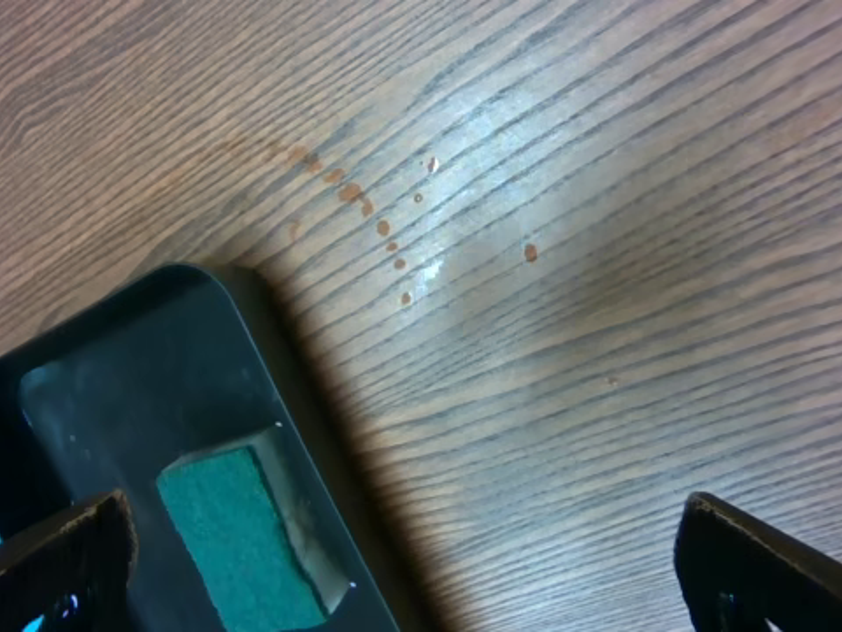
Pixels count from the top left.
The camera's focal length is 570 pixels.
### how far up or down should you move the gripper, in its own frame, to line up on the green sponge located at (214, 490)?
Move 11.0 cm down.

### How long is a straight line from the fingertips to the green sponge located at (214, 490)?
Distance is 19.0 cm.

